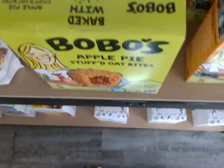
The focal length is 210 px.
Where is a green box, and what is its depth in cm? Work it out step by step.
Pixel: (101, 52)
Opposite edges: (8, 46), (181, 46)
Size in pixels = 181 - 8 = 173 px
True size ≈ 15.5 cm
Depth = focal length * true size / size in pixels = 210 * 15.5 / 173 = 18.8 cm
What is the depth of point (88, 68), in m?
0.233
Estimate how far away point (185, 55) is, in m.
0.319
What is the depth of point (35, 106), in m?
0.768
